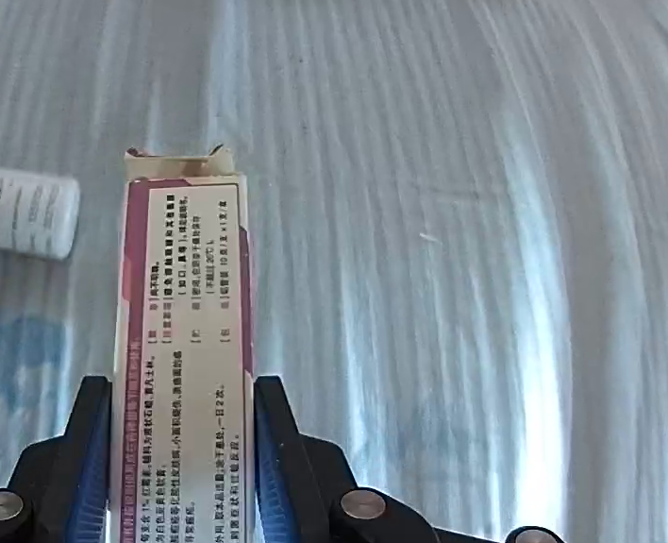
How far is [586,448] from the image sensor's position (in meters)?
0.193

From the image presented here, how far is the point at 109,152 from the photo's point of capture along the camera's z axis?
204mm

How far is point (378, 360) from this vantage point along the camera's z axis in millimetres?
192

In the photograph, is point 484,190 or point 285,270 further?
point 484,190

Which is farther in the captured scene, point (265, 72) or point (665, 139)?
point (665, 139)

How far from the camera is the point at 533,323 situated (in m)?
0.208

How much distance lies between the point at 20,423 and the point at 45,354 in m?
0.025

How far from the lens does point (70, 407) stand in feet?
0.544

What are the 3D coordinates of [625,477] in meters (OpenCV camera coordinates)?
(0.115, 0.076, 0.191)

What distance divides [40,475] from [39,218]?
0.125 meters

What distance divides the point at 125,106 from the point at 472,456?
0.605ft

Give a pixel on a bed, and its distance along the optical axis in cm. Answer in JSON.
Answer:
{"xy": [476, 162], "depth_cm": 23.3}

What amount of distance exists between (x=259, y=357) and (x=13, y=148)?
126 millimetres

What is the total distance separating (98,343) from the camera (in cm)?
17.6

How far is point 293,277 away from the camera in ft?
0.650

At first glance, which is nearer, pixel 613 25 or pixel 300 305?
pixel 300 305

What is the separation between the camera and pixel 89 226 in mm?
191

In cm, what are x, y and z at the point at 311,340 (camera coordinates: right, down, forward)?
(-0.7, 2.3, 19.1)
